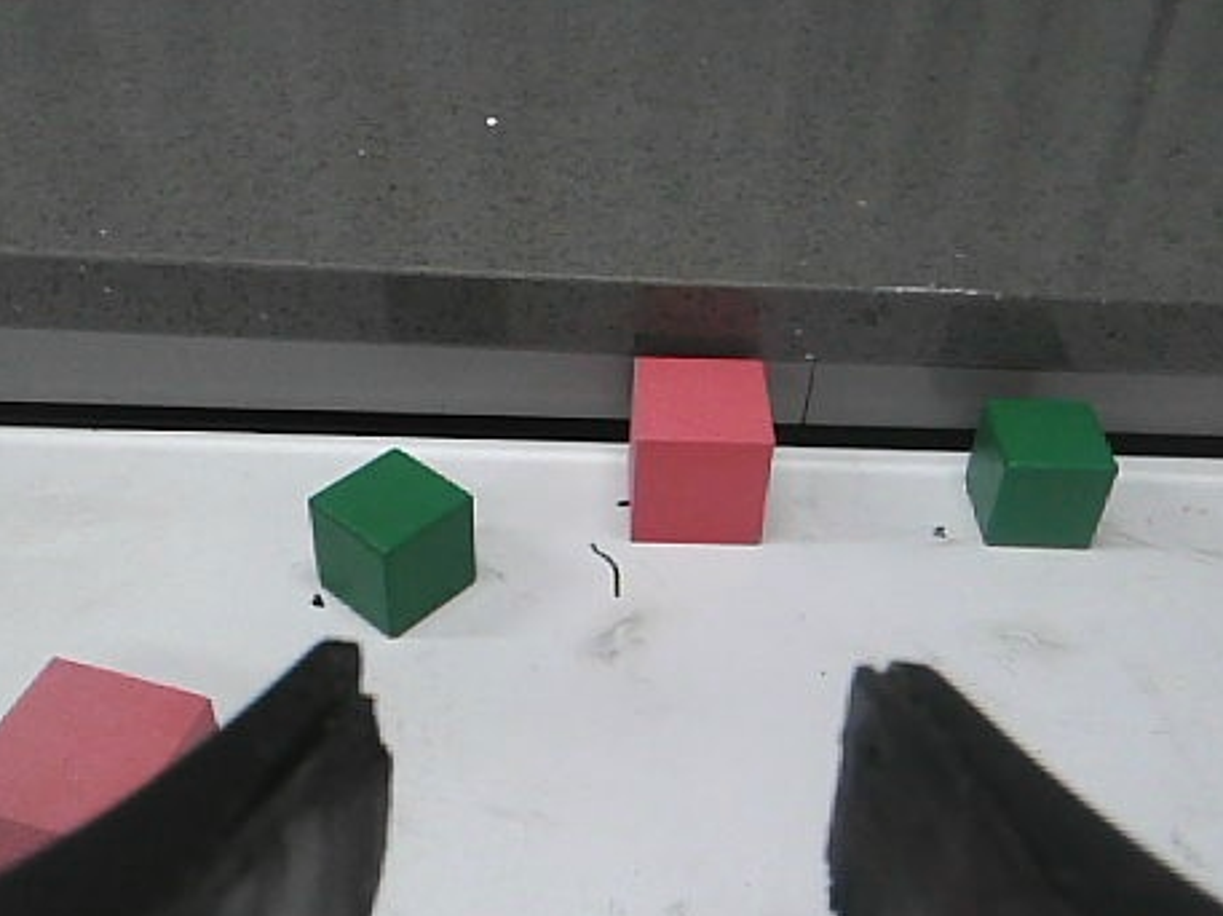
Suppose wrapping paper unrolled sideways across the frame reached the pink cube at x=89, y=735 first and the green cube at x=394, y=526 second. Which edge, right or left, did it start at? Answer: left
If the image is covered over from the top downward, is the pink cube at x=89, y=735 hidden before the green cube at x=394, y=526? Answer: no
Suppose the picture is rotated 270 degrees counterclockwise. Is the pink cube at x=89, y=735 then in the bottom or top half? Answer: top
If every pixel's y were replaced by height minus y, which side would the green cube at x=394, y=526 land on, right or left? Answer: left
